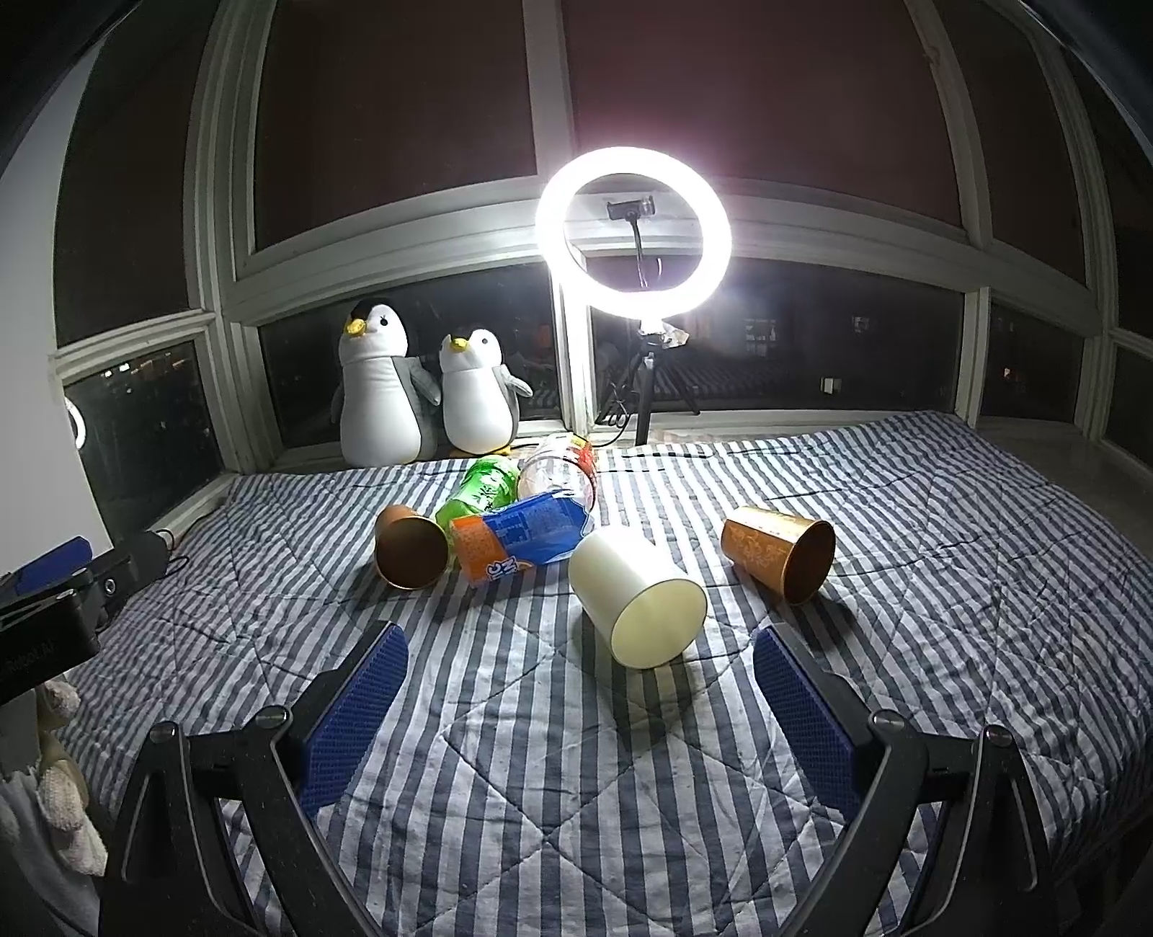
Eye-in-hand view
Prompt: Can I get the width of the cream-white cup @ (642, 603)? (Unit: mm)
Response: 68 millimetres

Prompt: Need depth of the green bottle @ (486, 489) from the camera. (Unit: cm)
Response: 45.9 centimetres

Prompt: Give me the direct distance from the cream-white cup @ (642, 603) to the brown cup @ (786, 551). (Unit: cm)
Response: 12.6 centimetres

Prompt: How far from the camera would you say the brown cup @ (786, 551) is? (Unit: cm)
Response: 31.0 centimetres

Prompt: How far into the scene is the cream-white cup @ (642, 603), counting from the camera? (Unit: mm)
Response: 271 millimetres

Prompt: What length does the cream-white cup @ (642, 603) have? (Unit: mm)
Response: 111 millimetres

